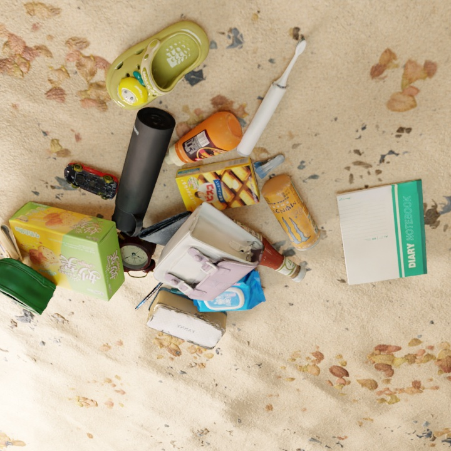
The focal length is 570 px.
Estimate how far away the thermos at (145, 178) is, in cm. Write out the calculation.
Edge pixels: (159, 108), (122, 232)
True size across the line of sight ≈ 23.3 cm
Size in the image = √((159 − 122)² + (232 − 108)²) = 129 px
Distance = focal length × true size ÷ size in the image = 570 × 23.3 ÷ 129 = 103.0 cm
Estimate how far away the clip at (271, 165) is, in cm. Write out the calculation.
Edge pixels: (254, 169), (284, 159)
True size across the line of sight ≈ 5.7 cm
Size in the image = √((284 − 254)² + (169 − 159)²) = 32 px
Distance = focal length × true size ÷ size in the image = 570 × 5.7 ÷ 32 = 101.5 cm
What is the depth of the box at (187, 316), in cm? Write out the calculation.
Edge pixels: (150, 305), (223, 334)
True size across the line of sight ≈ 17.4 cm
Size in the image = √((223 − 150)² + (334 − 305)²) = 79 px
Distance = focal length × true size ÷ size in the image = 570 × 17.4 ÷ 79 = 125.5 cm
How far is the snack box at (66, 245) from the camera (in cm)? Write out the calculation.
Edge pixels: (11, 231), (123, 264)
True size across the line of sight ≈ 23.1 cm
Size in the image = √((123 − 11)² + (264 − 231)²) = 117 px
Distance = focal length × true size ÷ size in the image = 570 × 23.1 ÷ 117 = 112.5 cm
